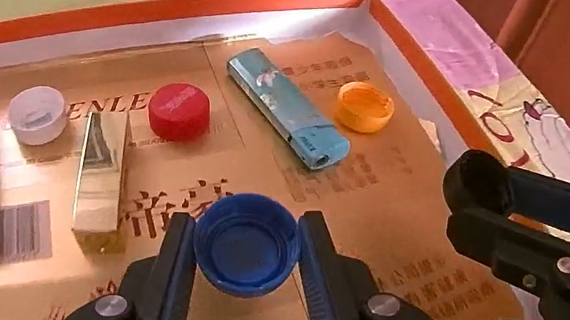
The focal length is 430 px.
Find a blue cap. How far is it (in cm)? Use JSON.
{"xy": [245, 242], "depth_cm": 12.2}
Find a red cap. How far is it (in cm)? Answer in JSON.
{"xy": [180, 108], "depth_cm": 19.8}
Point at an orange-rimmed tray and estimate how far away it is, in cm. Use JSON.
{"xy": [142, 12], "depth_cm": 22.6}
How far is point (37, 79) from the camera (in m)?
0.215
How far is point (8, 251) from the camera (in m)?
0.146
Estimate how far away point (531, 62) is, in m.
0.523
